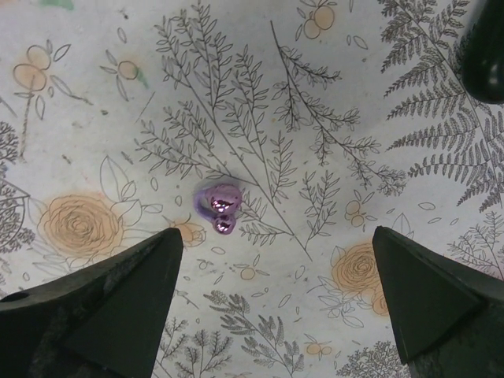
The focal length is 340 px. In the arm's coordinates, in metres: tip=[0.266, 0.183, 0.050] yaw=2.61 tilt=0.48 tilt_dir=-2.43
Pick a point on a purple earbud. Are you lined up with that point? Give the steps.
Purple earbud: pixel (223, 194)
Where the gripper would land: (264, 191)
Gap right in the picture ≈ -0.022 m
Gap up in the picture ≈ 0.004 m
Picture right, in the arm's axes = (cos(yaw), sin(yaw)) = (cos(2.61), sin(2.61)) = (-0.862, 0.507)
Picture up, in the arm's axes = (-sin(yaw), cos(yaw)) = (-0.507, -0.862)
Move = gap right × picture right + gap up × picture up = -0.022 × (-0.862, 0.507) + 0.004 × (-0.507, -0.862) = (0.017, -0.015) m
Goal = tip + move = (0.266, 0.183) + (0.017, -0.015) = (0.283, 0.168) m
Distance to move = √(0.017² + (-0.015)²) = 0.023 m
Lined up (within 0.02 m)? 0.023 ≥ 0.02, so no
